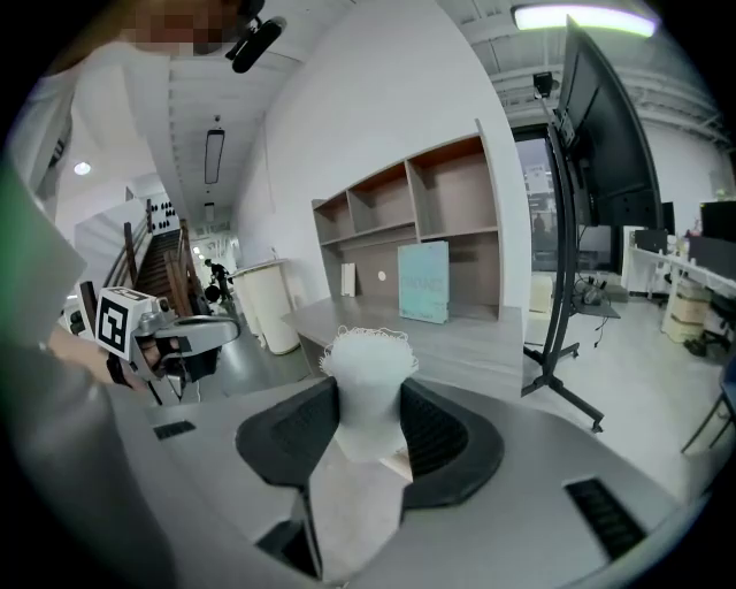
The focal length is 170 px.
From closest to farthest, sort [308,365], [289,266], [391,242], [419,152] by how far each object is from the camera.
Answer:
1. [419,152]
2. [391,242]
3. [308,365]
4. [289,266]

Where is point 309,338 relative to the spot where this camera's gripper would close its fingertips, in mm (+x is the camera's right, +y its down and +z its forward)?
(-225, 120, 521)

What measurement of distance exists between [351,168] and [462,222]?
0.643 metres

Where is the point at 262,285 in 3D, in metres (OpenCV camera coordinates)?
(-0.817, -0.056, 1.185)

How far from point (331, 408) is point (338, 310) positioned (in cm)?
76.0

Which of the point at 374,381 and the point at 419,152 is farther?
the point at 419,152

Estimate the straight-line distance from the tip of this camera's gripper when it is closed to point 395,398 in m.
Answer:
0.027

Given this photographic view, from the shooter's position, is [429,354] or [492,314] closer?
[429,354]

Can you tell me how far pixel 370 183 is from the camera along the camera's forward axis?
0.682 meters

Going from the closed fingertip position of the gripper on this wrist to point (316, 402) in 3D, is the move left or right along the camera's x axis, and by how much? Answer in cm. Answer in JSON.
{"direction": "left", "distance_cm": 1.8}

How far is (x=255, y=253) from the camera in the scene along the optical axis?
252.4 centimetres

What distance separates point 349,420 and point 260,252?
9.274 feet

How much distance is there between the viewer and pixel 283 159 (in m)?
1.221

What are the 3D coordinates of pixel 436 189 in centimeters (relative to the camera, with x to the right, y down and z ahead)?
(24.9, -39.6, 57.9)

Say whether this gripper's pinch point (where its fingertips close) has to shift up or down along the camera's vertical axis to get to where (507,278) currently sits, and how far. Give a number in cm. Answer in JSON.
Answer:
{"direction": "up", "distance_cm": 10.2}

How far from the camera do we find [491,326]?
44.3 cm

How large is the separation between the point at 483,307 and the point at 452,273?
0.582 ft

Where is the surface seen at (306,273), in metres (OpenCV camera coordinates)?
(-0.568, -0.176, 1.466)

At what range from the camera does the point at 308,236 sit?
127.1 cm

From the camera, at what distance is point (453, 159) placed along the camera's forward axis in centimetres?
49.1

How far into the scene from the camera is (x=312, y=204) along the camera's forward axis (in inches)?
35.64

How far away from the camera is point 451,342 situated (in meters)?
0.421

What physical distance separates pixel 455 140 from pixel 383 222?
18.36 inches

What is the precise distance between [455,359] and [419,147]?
751 millimetres

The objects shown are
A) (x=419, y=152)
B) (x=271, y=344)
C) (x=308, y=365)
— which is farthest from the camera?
(x=271, y=344)

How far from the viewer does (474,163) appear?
0.458 meters

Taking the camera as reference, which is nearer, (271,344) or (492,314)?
(492,314)
